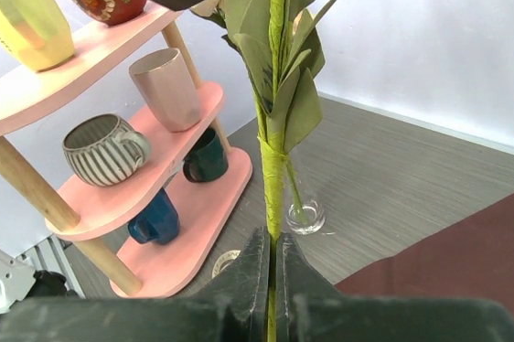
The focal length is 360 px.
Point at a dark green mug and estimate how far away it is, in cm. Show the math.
Location: (207, 162)
Edge pixels: (191, 181), (220, 144)
Apparent size = √((220 − 191)² + (181 − 144)²) = 47 px
True size ≈ 9.7 cm
Depth = focal length × true size / apparent size = 360 × 9.7 / 47 = 74.3 cm
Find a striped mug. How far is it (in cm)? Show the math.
Location: (105, 151)
Edge pixels: (78, 176), (129, 125)
Apparent size = √((129 − 78)² + (176 − 125)²) = 72 px
True size ≈ 9.8 cm
Depth = focal length × true size / apparent size = 360 × 9.8 / 72 = 49.0 cm
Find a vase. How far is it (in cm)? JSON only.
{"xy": [304, 215], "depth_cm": 61.2}
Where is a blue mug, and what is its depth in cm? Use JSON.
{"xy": [155, 224], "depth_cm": 59.9}
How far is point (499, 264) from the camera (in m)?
0.488
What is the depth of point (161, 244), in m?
0.650
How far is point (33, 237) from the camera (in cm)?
79.1
